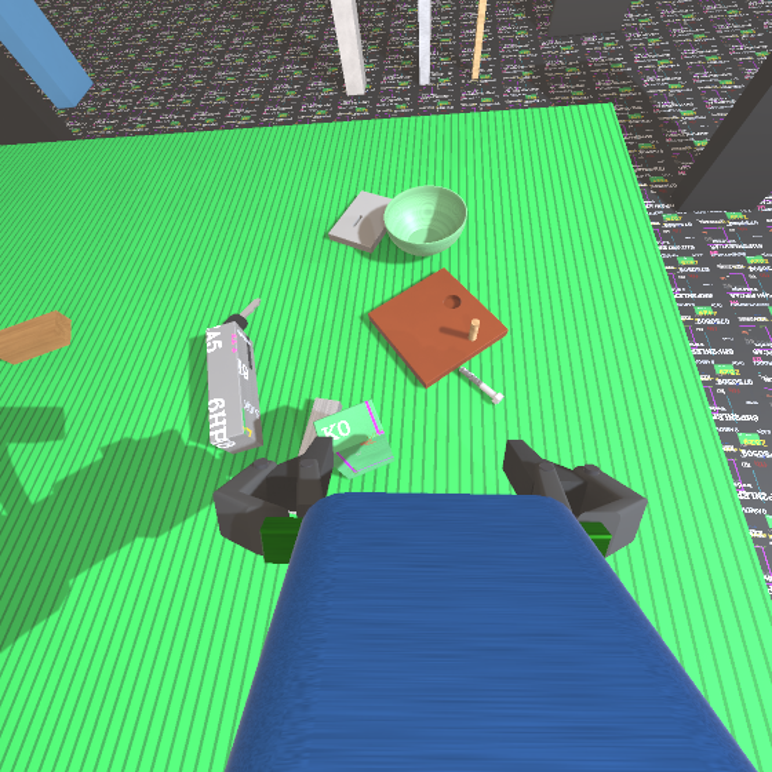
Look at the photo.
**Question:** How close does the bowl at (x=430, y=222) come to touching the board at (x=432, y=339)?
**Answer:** Approx. 15 mm

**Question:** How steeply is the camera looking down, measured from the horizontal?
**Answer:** Approx. 65 degrees

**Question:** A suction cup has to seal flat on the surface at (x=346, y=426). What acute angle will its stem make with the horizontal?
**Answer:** Approx. 90 degrees

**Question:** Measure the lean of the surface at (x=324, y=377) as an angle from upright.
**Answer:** Approx. 90 degrees

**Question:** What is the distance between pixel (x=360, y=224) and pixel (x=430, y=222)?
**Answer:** Approx. 78 mm

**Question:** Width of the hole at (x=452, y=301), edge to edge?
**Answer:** Approx. 17 mm

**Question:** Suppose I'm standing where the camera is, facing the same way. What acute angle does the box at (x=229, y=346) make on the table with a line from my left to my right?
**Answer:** Approx. 75 degrees

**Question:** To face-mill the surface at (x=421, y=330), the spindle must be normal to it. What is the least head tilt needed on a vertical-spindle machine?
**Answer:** Approx. 0 degrees

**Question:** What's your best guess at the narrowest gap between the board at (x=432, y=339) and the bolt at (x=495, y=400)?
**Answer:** Approx. 4 mm

